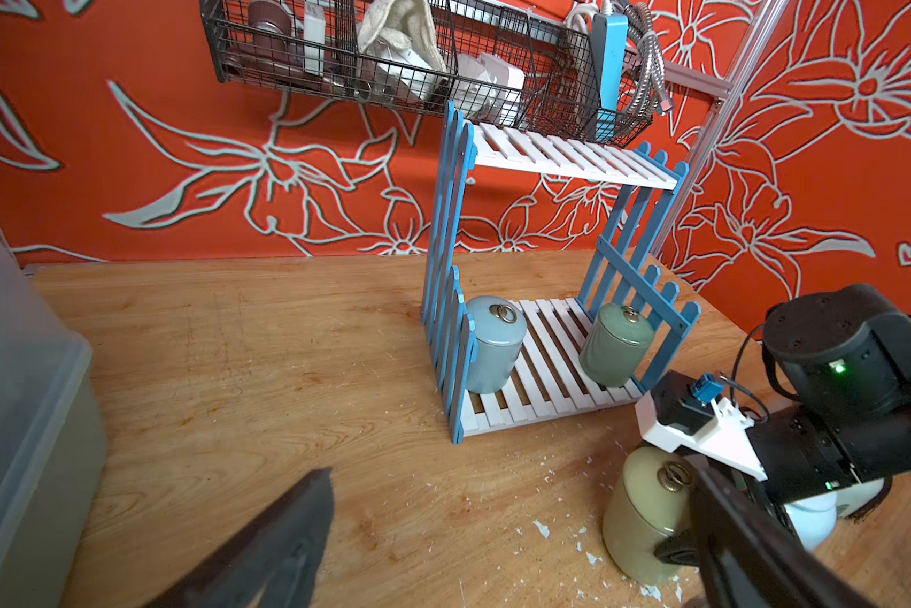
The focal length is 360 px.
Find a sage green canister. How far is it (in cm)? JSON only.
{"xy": [620, 337], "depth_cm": 46.9}
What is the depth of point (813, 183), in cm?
71.7
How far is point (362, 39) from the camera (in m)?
0.358
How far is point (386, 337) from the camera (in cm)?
50.0
